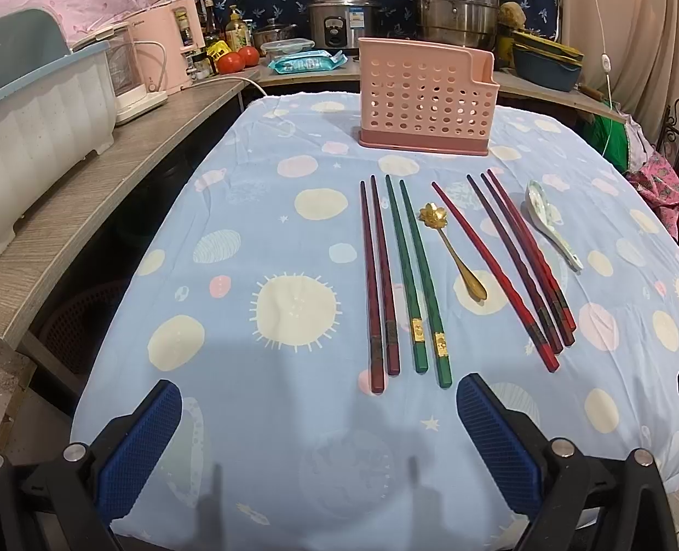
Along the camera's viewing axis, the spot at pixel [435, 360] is 21.3 centimetres out.
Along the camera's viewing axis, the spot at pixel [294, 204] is 33.7 centimetres out.
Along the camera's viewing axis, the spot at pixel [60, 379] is 27.1 centimetres out.
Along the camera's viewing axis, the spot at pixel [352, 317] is 23.9 centimetres out.
